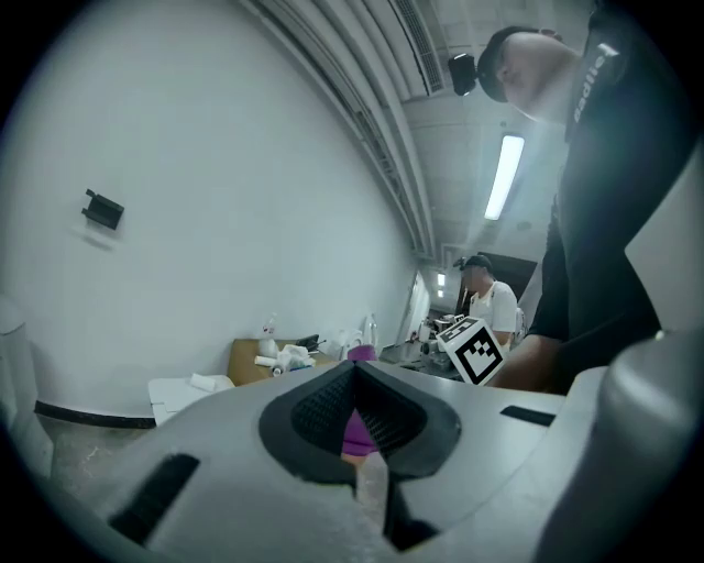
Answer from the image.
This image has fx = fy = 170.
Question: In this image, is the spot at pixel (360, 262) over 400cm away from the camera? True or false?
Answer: False.

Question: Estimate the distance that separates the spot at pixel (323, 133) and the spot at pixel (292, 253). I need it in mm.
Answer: About 963mm.

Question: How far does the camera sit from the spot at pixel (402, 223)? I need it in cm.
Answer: About 255.1cm.

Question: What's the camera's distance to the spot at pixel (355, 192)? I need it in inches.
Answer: About 57.8in.

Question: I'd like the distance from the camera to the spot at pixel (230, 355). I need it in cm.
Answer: About 79.9cm.

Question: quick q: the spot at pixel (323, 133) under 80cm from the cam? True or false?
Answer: False.

